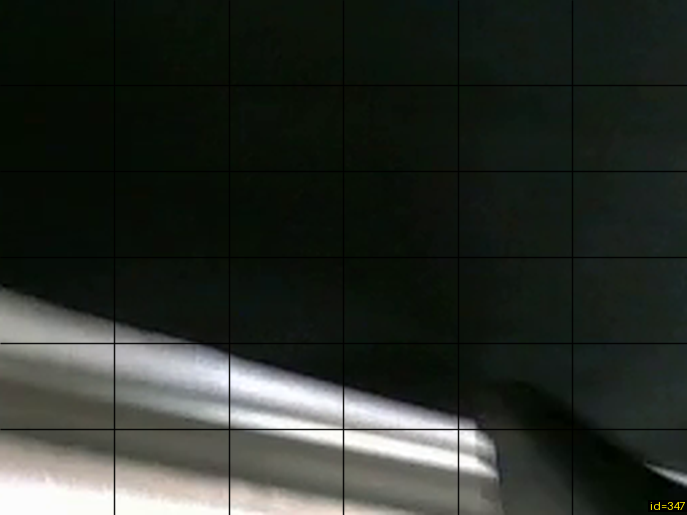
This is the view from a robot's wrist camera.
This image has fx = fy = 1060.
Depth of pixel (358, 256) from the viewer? approx. 6.3 in
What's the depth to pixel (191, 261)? approx. 6.4 in
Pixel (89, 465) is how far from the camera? approx. 7.5 in
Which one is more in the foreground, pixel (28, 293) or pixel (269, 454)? pixel (28, 293)
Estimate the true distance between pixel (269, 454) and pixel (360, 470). approx. 0.7 in
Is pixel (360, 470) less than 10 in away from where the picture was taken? yes
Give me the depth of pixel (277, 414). approx. 7.5 in
